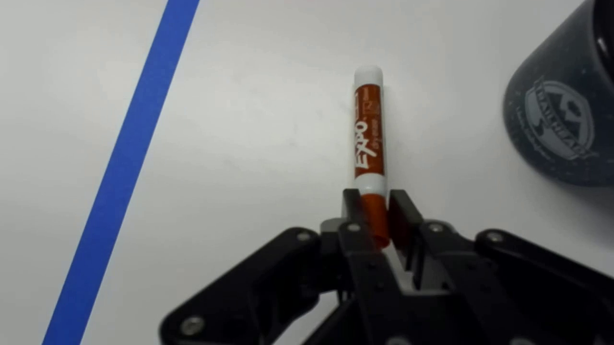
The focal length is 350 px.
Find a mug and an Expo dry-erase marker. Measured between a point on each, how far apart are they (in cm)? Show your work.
Mug: pixel (552, 119), depth ≈ 18.7 cm
Expo dry-erase marker: pixel (370, 130), depth ≈ 19.1 cm
Offset in the image plane ≈ 9.6 cm
Depth offset = 19.1 - 18.7 = 0.4 cm
Total distance = √(offset in the image plane² + depth offset²) = √(9.6² + 0.4²) = 9.6 cm
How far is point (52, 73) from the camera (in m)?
0.261
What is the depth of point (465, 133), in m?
0.230
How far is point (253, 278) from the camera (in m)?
0.099
